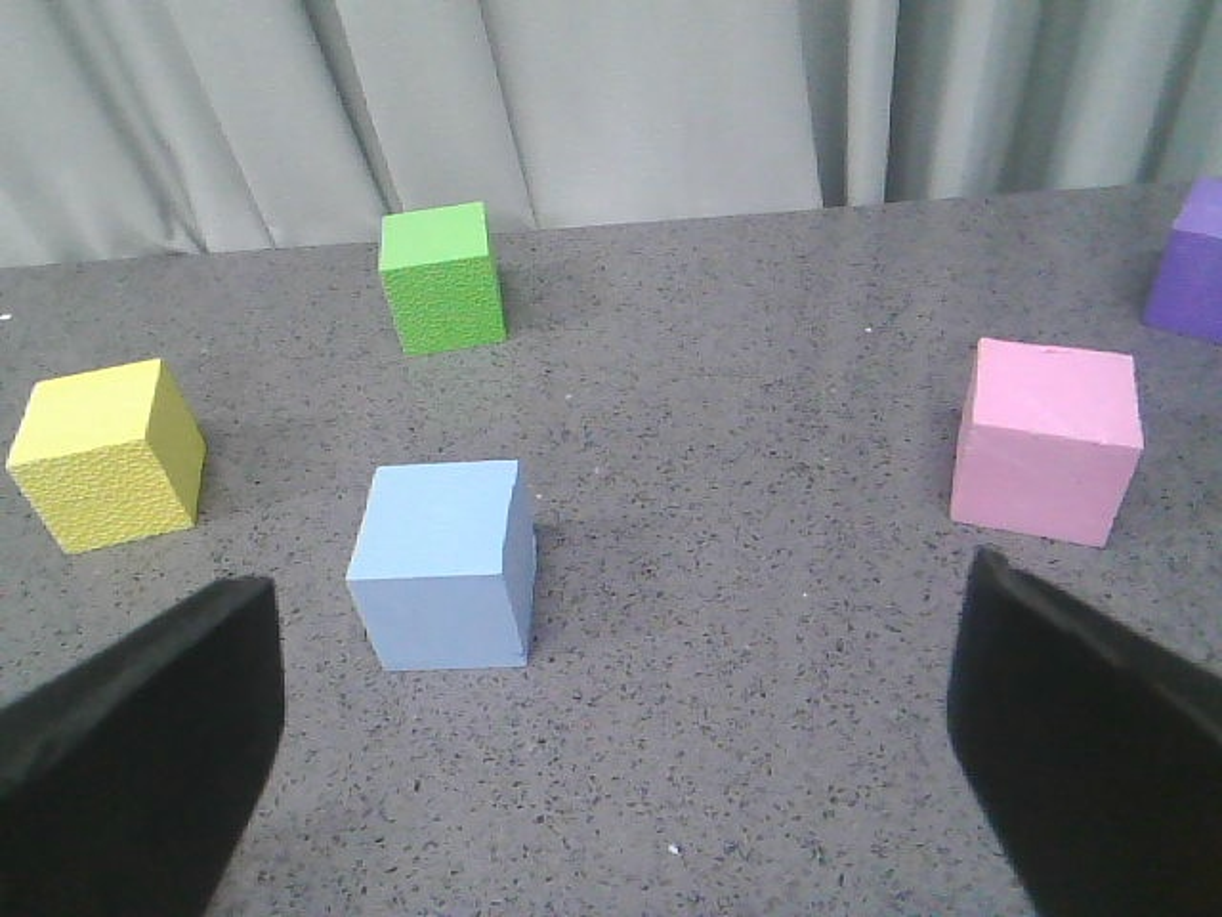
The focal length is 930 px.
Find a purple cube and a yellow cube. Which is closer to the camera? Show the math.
Purple cube: pixel (1186, 297), depth ~ 49.1 cm
Yellow cube: pixel (107, 447), depth ~ 42.1 cm
Compare the depths: 42.1 < 49.1
Closer to the camera: yellow cube
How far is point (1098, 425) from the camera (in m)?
0.375
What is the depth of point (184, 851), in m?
0.077
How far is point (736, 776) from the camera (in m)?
0.342
